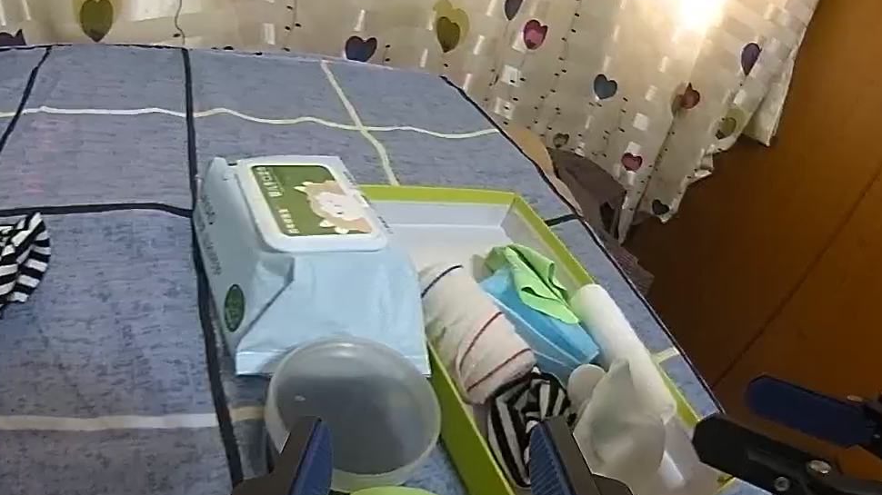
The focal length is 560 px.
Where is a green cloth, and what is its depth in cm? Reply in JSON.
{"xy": [532, 272], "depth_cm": 36.3}
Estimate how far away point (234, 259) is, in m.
0.278
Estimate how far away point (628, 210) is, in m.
1.101
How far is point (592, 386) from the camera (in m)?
0.290
